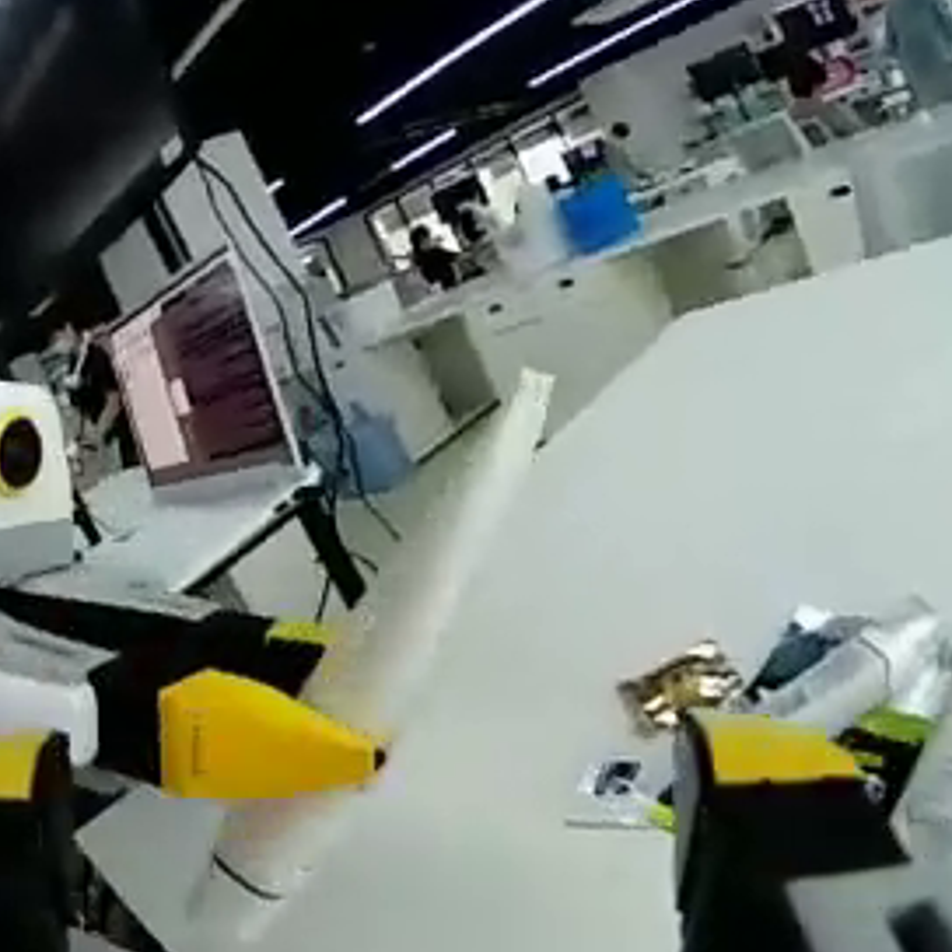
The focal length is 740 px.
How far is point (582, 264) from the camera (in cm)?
267.2
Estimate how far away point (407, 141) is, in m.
5.293
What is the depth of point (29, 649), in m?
0.167
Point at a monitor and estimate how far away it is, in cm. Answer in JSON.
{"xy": [204, 404], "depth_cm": 78.4}
